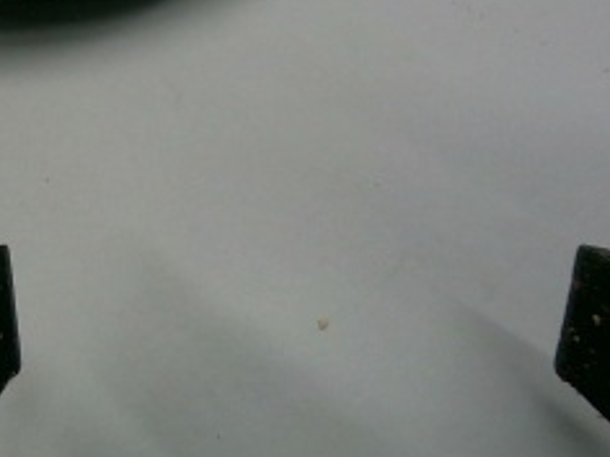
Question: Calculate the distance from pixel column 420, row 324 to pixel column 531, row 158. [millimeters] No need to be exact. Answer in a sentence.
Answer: Going straight from pixel column 420, row 324 to pixel column 531, row 158 covers 51 millimetres.

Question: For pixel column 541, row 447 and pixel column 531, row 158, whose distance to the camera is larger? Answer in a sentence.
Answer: Of the pair pixel column 541, row 447 and pixel column 531, row 158, the one farther out is pixel column 531, row 158.

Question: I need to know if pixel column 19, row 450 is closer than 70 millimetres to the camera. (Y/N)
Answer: N

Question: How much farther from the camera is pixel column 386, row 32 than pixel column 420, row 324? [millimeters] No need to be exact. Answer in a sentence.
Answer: The difference in camera distance, pixel column 386, row 32 minus pixel column 420, row 324, is 48 millimetres.

